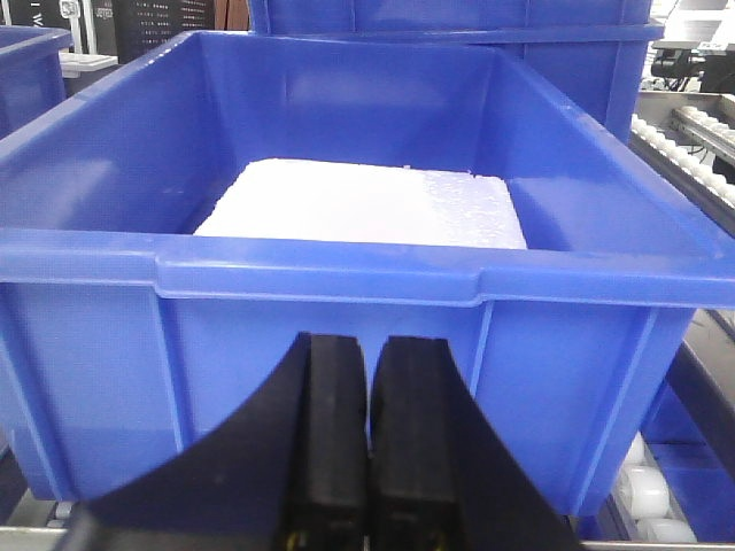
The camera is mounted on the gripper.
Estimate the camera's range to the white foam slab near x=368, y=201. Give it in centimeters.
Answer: 49.2 centimeters.
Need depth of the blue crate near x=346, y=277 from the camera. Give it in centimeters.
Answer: 20.8 centimeters.
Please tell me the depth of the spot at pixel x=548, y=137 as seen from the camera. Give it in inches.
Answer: 16.9 inches.
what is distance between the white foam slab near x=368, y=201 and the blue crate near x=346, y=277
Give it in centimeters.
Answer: 28.9 centimeters.
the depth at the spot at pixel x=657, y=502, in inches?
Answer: 13.0 inches.
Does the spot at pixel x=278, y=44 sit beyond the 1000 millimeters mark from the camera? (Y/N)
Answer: N.
